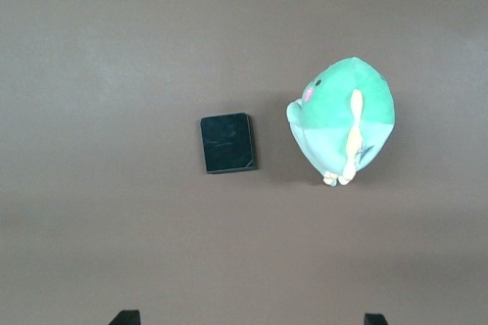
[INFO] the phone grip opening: 3 in
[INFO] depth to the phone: 22 in
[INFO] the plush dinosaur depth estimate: 15 in
